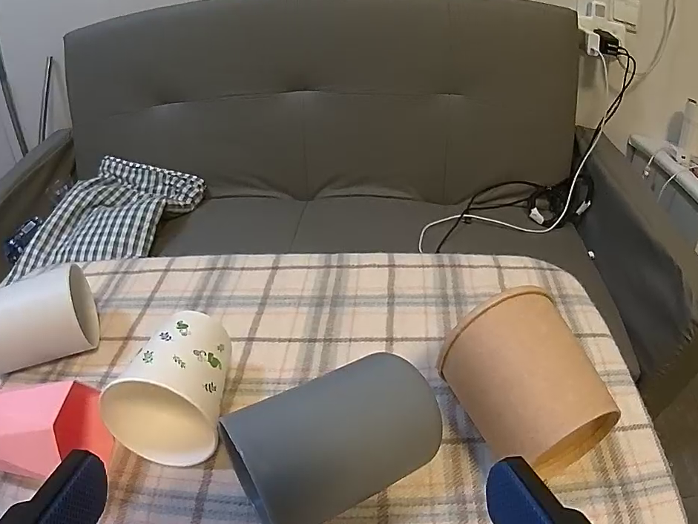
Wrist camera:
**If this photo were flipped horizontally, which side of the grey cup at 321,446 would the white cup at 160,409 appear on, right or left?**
Right.

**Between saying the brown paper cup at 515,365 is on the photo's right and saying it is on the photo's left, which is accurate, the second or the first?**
The first.

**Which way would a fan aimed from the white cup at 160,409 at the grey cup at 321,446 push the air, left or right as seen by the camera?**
Right.

